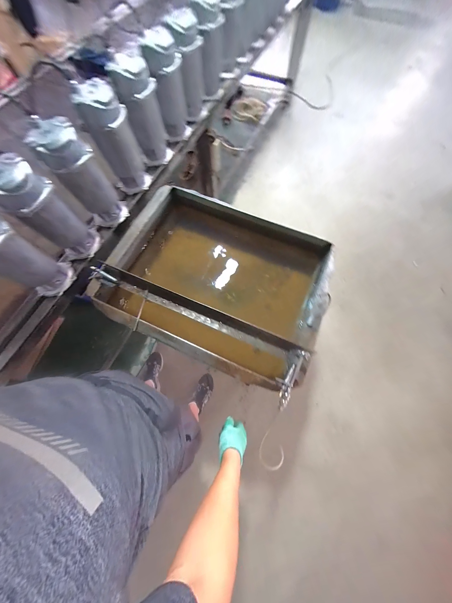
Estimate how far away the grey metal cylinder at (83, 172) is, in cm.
65.9
